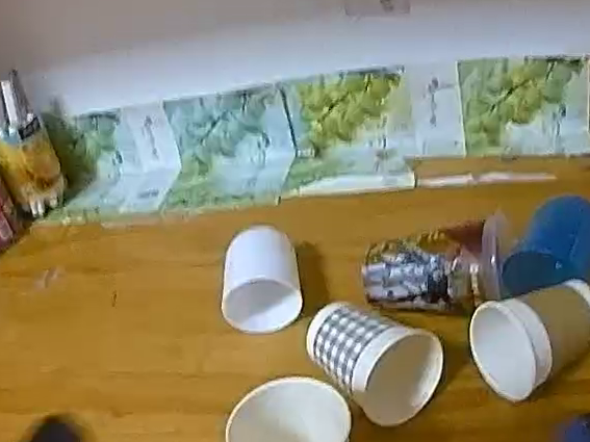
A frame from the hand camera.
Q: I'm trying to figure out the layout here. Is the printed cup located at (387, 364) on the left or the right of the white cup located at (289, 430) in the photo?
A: Right.
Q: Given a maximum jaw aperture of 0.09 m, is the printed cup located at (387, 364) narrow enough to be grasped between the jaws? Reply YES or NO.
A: YES.
